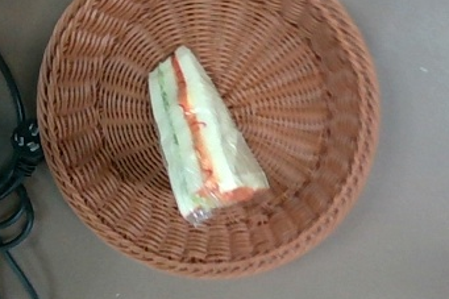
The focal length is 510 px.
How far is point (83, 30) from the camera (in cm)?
43.2
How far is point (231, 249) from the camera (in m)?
0.48
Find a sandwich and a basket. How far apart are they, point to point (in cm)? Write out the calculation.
Sandwich: at (200, 137), depth: about 39.7 cm
Basket: at (116, 81), depth: about 47.2 cm
Offset across the image: about 10.5 cm
Depth offset = 47.2 - 39.7 = 7.5 cm
Distance = sqrt(offset across the image^2 + depth offset^2) = sqrt(10.5^2 + 7.5^2) = 12.9 cm
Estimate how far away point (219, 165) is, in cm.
38.3
